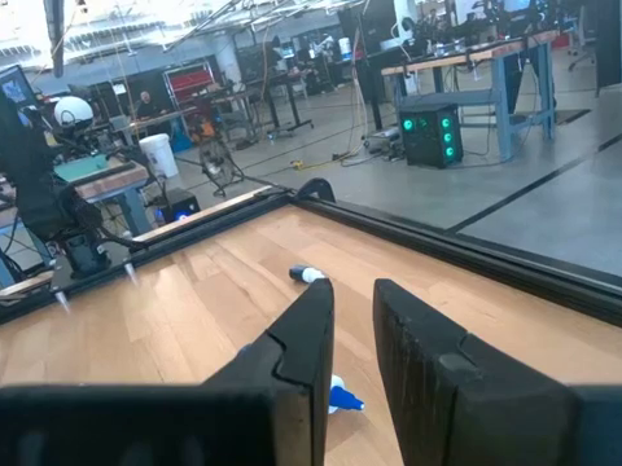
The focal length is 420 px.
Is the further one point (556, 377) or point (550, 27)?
point (550, 27)

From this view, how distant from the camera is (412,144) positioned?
11.710 feet

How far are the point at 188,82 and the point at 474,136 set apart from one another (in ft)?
9.093

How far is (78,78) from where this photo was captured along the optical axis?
390.3 centimetres

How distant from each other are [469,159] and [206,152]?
251.1 cm

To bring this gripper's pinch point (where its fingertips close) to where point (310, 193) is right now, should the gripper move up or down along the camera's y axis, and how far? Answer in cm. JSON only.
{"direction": "up", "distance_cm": 9.1}

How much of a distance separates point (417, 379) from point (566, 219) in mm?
2488

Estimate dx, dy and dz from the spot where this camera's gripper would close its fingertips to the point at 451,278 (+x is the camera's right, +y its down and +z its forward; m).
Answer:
(0.134, 0.029, 0.327)

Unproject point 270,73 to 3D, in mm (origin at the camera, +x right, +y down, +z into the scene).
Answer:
(-423, -1669, 4410)

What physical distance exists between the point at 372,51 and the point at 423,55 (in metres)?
0.598

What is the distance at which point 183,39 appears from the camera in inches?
160.80

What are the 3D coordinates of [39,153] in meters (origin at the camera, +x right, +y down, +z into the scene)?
(-0.392, -0.115, 0.611)

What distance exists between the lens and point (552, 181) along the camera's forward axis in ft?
8.653

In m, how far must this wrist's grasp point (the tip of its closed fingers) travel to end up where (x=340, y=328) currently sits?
0.310

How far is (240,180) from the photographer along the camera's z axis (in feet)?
13.076

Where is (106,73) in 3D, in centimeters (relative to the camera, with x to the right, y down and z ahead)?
(-190.7, -149.7, 395.5)

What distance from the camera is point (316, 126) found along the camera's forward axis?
4691mm

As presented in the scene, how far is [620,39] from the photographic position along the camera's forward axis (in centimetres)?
351.3

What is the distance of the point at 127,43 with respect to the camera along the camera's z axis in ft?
12.978

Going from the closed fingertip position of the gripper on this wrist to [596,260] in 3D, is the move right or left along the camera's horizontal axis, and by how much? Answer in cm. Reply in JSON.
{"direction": "right", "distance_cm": 122.4}

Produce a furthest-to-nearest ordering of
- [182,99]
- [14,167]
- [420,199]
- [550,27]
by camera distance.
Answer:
[182,99], [550,27], [420,199], [14,167]

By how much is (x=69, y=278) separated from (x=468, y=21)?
3.362 meters

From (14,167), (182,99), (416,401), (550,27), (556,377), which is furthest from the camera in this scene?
(182,99)

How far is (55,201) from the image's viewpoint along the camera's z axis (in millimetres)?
623

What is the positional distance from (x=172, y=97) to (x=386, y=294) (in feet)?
14.838

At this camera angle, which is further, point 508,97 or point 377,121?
point 377,121
